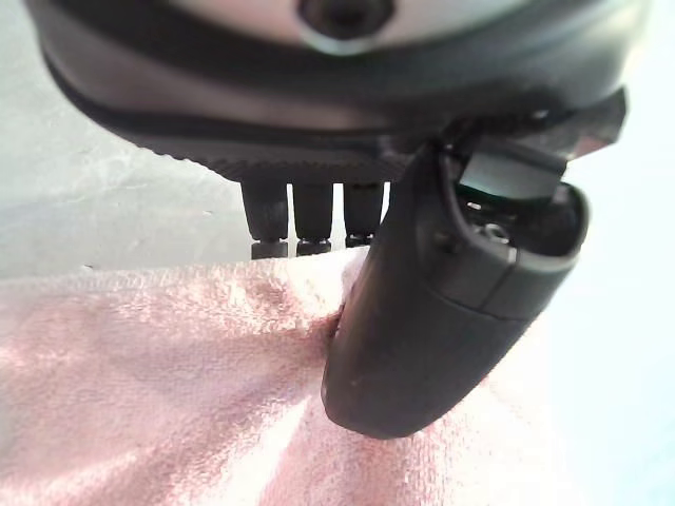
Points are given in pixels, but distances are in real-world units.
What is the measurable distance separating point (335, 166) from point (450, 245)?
0.028 metres

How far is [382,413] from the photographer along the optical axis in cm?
8.2

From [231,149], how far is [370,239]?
75 millimetres

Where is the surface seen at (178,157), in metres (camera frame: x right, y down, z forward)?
(-0.038, -0.025, 0.076)

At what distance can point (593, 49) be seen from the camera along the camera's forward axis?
4.4cm

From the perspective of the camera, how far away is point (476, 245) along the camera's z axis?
0.050 metres

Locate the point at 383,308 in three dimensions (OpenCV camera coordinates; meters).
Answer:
(0.009, 0.009, 0.065)

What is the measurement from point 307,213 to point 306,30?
8.4 cm

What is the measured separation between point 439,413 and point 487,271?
0.140 feet

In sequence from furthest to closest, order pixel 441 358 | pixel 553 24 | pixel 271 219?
pixel 271 219
pixel 441 358
pixel 553 24

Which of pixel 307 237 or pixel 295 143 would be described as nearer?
pixel 295 143

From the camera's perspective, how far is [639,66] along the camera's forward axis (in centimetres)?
28.6

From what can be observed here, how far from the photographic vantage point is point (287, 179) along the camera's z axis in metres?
0.092

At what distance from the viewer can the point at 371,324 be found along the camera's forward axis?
0.226 ft

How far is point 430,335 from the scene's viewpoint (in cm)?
6.0

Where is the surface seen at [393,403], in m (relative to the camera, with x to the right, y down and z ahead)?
(0.014, 0.034, 0.077)

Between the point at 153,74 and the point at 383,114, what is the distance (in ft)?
0.114

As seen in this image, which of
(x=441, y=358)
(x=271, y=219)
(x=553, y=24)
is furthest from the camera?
(x=271, y=219)

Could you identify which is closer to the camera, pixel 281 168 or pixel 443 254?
pixel 443 254

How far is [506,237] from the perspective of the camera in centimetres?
5.6

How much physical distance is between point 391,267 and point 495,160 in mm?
25

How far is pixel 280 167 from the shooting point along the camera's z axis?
8.0 cm
